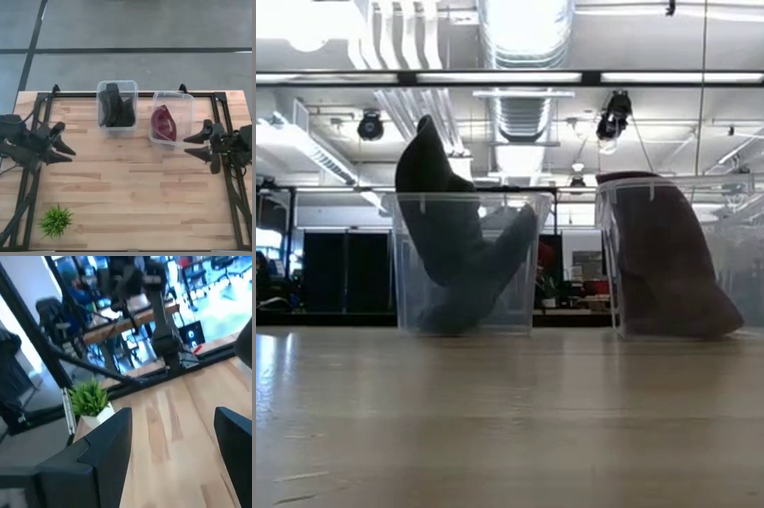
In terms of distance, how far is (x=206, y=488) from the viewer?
400 mm

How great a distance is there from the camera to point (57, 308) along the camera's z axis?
2215 millimetres

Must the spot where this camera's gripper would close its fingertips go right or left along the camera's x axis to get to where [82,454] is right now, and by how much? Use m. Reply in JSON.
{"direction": "left", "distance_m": 0.037}

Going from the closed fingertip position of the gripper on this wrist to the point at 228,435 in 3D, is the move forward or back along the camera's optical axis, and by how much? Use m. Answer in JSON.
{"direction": "back", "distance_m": 0.020}

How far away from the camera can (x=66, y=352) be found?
0.732 m

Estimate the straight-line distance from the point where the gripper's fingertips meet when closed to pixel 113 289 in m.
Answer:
0.433

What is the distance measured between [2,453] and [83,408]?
225.9cm

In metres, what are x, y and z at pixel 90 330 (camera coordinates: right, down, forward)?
(-0.273, -0.411, 1.873)

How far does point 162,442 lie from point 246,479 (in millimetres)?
484

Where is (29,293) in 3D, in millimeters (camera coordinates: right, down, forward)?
(-1154, -1079, 2939)

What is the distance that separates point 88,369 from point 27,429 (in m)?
0.339

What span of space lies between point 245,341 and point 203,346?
1.648 feet

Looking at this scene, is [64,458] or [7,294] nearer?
[64,458]

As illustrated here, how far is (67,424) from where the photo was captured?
0.751 metres

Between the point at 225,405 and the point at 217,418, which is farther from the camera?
the point at 225,405

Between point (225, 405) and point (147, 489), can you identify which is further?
point (225, 405)

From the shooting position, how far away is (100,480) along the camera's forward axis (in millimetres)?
63

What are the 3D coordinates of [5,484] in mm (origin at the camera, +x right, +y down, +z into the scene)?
(-18, 16, 37)

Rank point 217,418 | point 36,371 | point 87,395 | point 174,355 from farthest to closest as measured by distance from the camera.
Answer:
point 36,371 → point 174,355 → point 87,395 → point 217,418

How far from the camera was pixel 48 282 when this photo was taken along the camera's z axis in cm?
290.3

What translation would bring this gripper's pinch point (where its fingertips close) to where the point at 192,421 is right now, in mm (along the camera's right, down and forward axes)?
(145, 81, 452)

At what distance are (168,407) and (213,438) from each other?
18.3cm

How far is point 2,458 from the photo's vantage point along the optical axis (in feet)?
7.880

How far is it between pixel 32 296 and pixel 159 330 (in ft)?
8.943

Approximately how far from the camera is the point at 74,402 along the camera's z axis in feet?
2.079

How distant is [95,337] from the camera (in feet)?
5.744

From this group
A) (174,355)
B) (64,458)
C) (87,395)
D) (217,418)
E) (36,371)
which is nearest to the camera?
(64,458)
